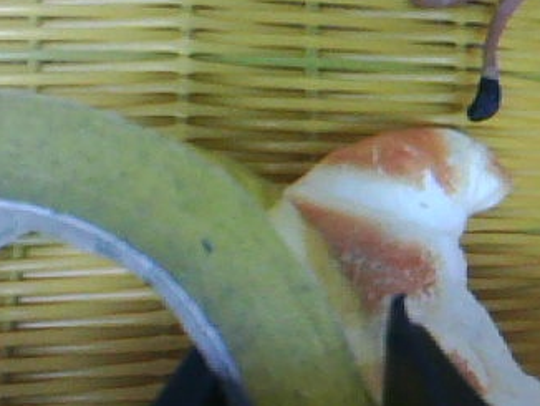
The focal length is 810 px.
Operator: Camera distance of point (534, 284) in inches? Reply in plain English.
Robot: Roughly 8 inches from the viewpoint.
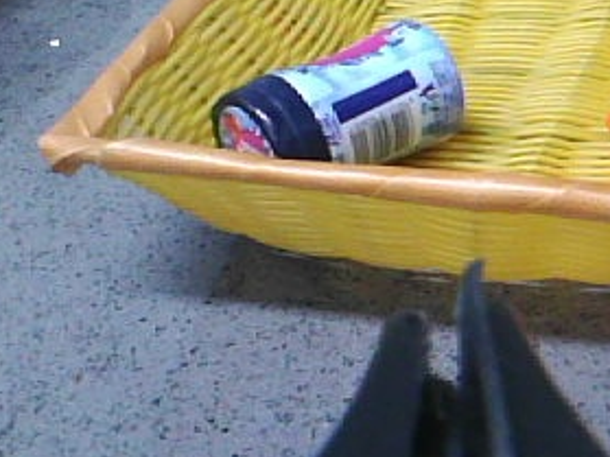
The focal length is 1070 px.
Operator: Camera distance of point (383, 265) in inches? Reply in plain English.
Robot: Roughly 14 inches from the viewpoint.
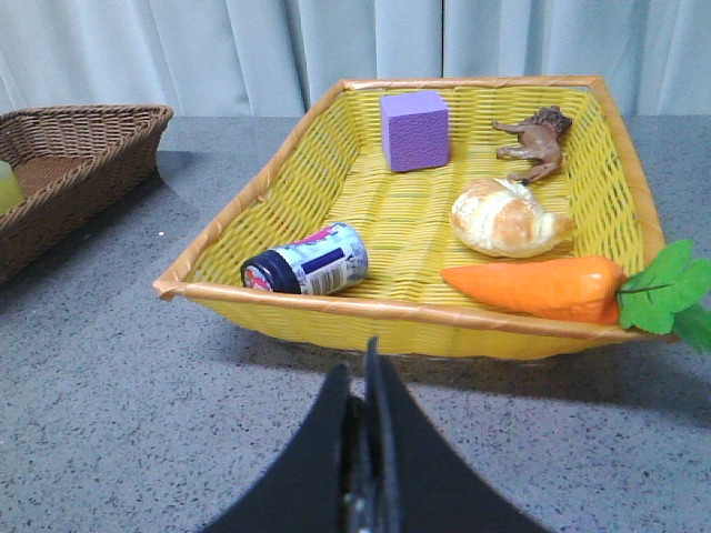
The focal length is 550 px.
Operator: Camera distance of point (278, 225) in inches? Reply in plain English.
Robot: Roughly 18 inches from the viewpoint.
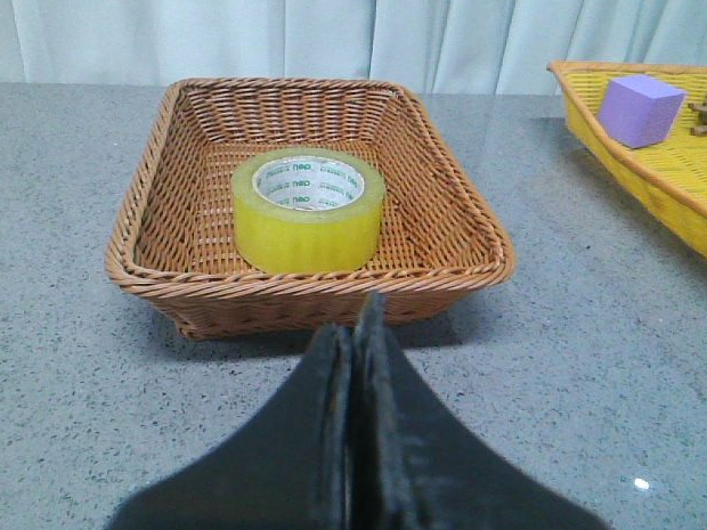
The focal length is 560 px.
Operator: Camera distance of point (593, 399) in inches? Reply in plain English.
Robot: Roughly 13 inches from the viewpoint.
